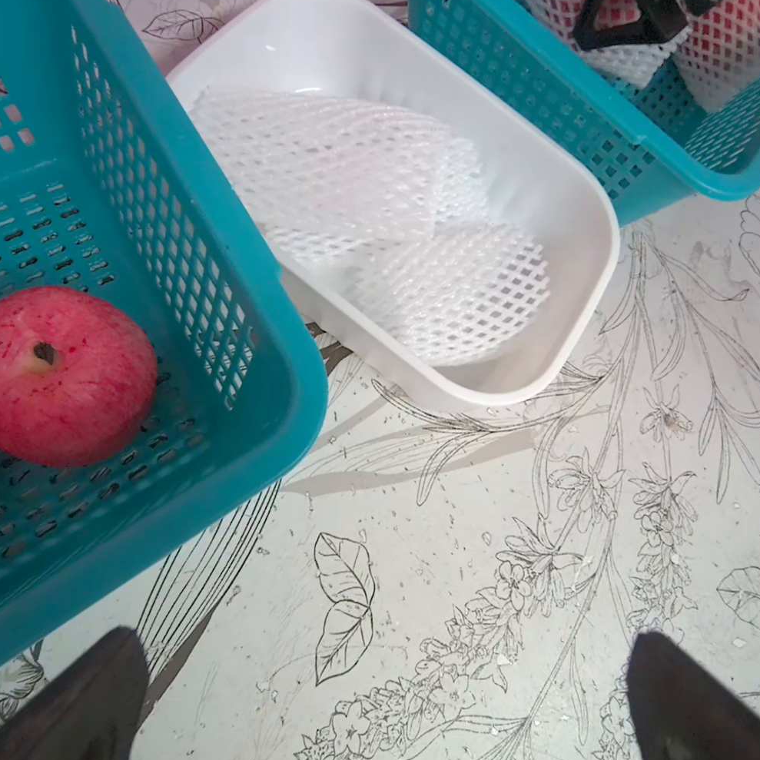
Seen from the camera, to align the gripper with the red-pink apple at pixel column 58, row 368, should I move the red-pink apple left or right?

right

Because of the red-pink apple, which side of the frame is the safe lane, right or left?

right

